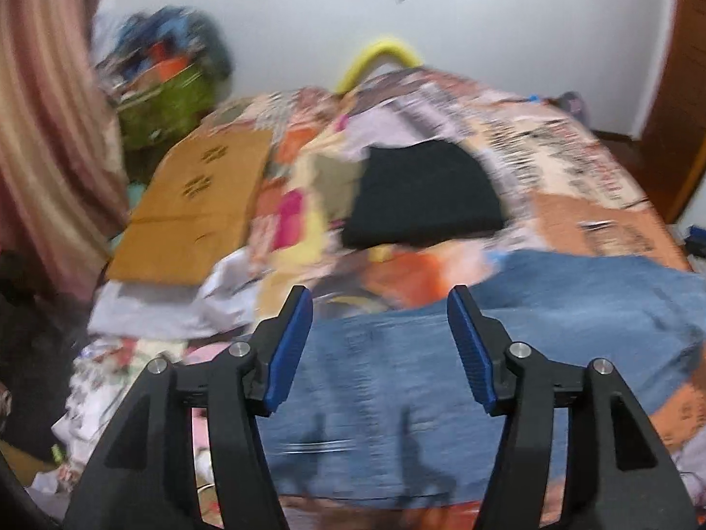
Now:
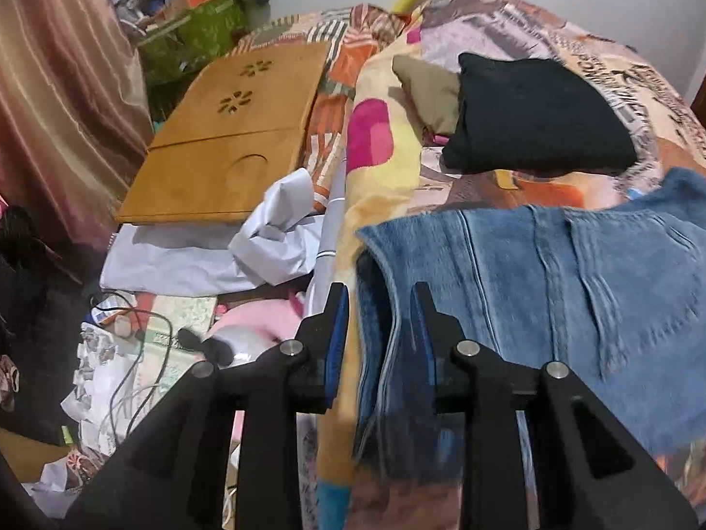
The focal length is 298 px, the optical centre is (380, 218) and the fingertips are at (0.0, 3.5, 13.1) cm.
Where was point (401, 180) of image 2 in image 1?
[304, 257]
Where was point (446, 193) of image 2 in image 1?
[331, 267]
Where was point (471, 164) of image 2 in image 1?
[360, 242]
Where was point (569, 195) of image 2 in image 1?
[429, 263]
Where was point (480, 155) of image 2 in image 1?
[362, 236]
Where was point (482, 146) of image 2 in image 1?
[364, 229]
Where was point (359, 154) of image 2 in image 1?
[279, 238]
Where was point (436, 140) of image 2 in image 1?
[336, 224]
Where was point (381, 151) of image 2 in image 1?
[293, 236]
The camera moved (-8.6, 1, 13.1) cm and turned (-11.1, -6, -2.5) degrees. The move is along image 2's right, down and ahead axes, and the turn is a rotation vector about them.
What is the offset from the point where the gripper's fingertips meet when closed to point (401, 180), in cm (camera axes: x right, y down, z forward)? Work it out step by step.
Match in image 1: (304, 257)
Lens distortion: small
Corrected for the turn = (304, 257) rotated by (11.1, 6, 2.5) degrees = (337, 196)
Disparity in x = 337 - 401 = -64 px
Pixels from centre = 337 - 380 = -43 px
Depth = (focal length * move right - pixels from centre * move ahead) / disparity = (298 * (-8.6) - (-43) * 13.1) / (-64) = (-2562.8 - (-563.3)) / (-64) = -1999.5 / (-64) = 31.2 cm
Right of the camera = (x - centre x) * depth / focal length = (401 - 380) * 31.2 / 298 = 2.2 cm
Down from the camera = (y - centre y) * depth / focal length = (180 - 218) * 31.2 / 298 = -4.0 cm
From the fingertips = (right, down, depth) - fingertips = (2.2, -4.0, 31.2) - (0.0, 3.5, 13.1) = (2.2, -7.5, 18.1) cm
Is that point where the fingertips would close? no
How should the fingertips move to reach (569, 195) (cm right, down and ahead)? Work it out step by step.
Match in image 1: (429, 263)
Lens distortion: too large to triangulate
Depth by eye ~ 25.8 cm
Right of the camera ~ 19.2 cm
Down from the camera ~ -2.3 cm
From the fingertips = (right, down, depth) - fingertips = (19.2, -2.3, 25.8) - (0.0, 3.5, 13.1) = (19.2, -5.8, 12.7) cm
Is that point where the fingertips would close? no
